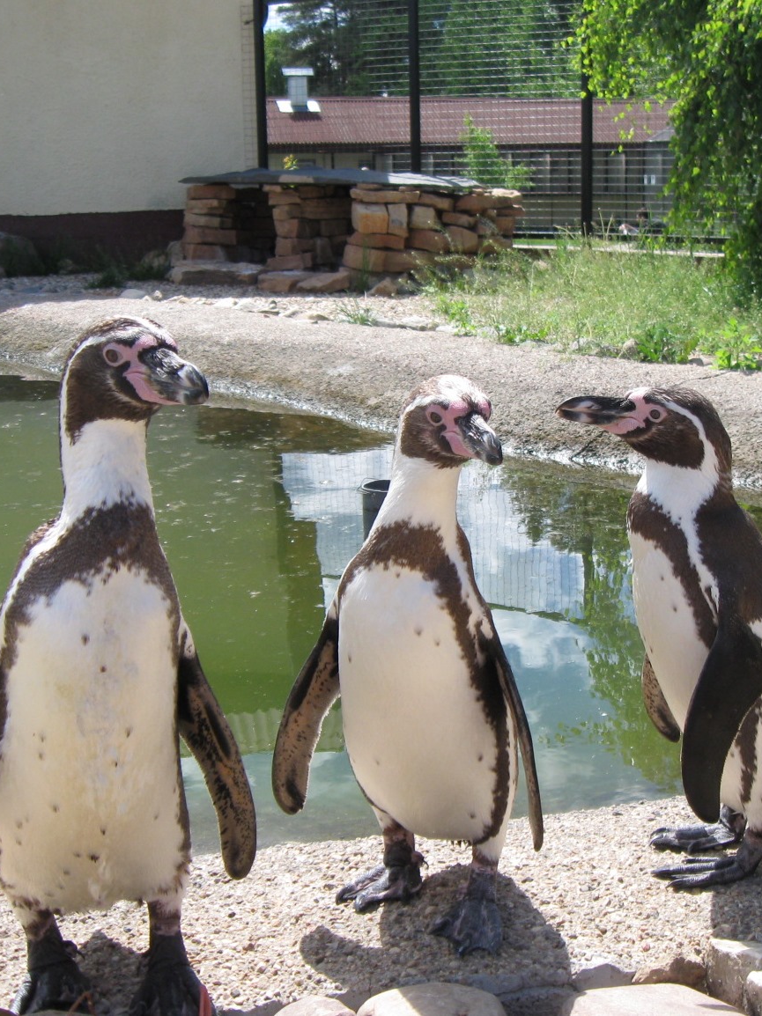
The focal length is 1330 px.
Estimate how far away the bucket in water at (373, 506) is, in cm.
360.2
